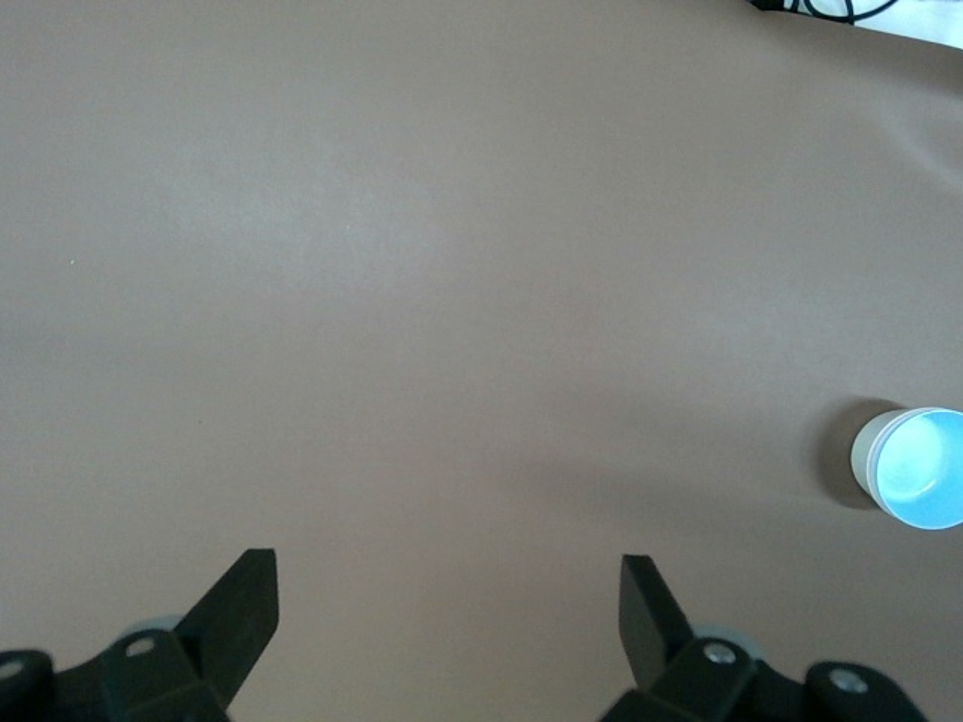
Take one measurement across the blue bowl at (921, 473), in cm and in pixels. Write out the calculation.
Real span ~ 11.6 cm
Edge pixels: (906, 409), (906, 524)
Apparent span = 524 - 409 = 115 px
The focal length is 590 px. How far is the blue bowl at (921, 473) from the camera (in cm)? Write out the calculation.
Depth = focal length * real span / apparent span = 590 * 11.6 / 115 = 59.5 cm
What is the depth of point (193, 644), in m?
0.115
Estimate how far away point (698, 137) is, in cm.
58.0
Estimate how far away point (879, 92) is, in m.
0.577
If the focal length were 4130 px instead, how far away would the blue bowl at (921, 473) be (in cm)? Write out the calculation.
Depth = focal length * real span / apparent span = 4130 * 11.6 / 115 = 416.6 cm
